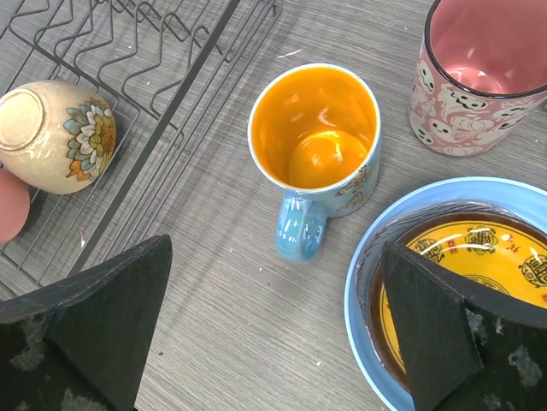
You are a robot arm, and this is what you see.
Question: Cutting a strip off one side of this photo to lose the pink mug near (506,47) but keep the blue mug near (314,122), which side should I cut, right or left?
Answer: Right

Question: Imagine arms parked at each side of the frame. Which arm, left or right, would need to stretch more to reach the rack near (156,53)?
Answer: Right

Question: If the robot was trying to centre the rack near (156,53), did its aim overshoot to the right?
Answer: Yes

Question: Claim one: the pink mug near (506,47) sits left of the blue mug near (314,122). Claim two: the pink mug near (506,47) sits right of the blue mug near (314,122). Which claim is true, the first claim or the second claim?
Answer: The second claim

